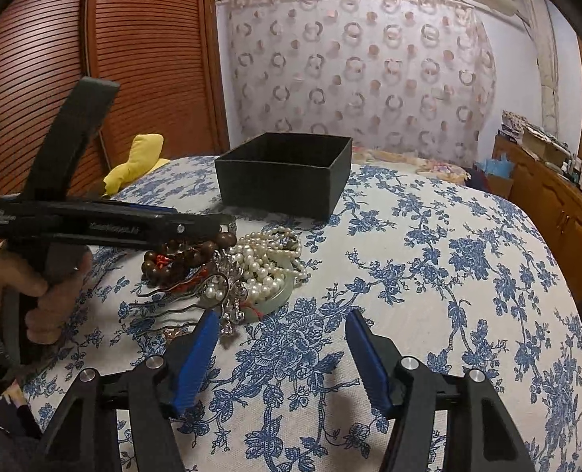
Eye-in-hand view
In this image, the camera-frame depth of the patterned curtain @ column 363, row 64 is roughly 1572 mm.
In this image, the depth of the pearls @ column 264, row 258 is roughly 184 mm.
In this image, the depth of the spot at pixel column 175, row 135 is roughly 1019 mm.
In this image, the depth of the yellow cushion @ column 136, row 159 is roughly 576 mm.
